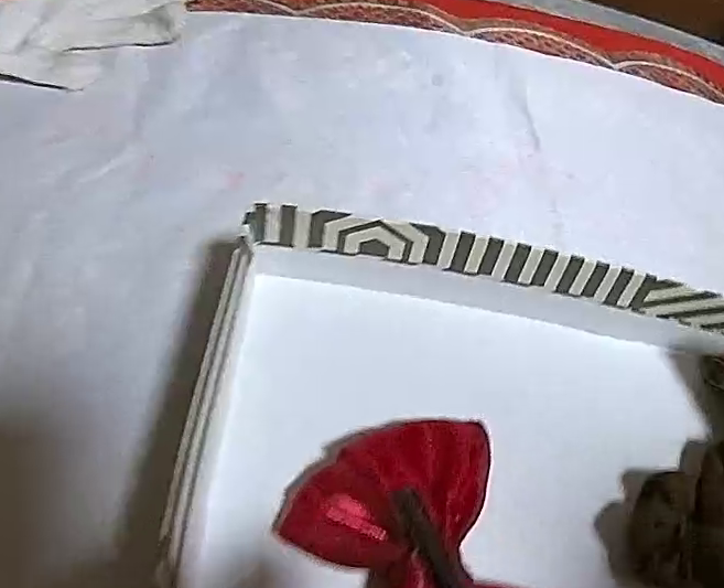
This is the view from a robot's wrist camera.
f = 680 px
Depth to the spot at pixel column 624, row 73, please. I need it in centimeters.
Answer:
42.7cm
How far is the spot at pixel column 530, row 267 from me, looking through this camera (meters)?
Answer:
0.239m
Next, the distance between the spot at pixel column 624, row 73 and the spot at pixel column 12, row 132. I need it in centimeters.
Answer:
37.6cm
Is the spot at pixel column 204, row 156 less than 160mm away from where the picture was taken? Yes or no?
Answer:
no
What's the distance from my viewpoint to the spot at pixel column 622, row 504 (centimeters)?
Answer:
21.2cm
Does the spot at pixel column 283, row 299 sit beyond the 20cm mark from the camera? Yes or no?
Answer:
yes
